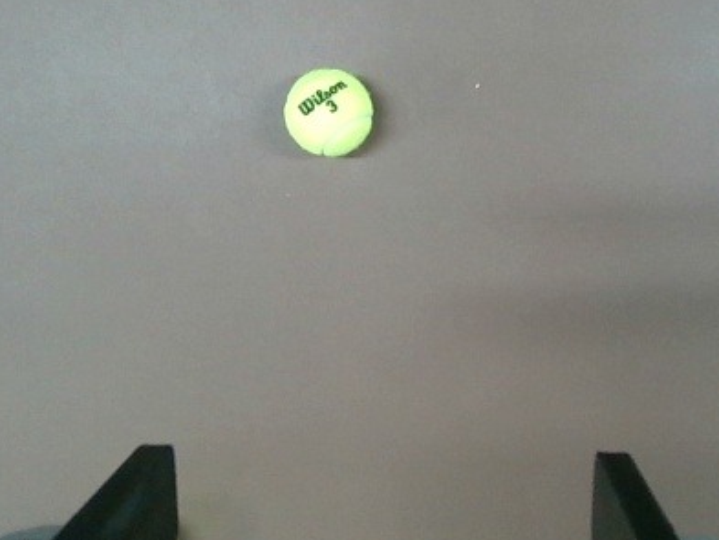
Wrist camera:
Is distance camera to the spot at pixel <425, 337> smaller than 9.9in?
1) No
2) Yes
1
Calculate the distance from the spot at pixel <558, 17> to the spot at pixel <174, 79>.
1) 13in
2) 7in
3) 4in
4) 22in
1
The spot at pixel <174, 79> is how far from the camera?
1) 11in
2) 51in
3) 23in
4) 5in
3
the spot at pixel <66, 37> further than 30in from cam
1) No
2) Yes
1
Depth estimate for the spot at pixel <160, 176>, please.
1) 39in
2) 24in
2
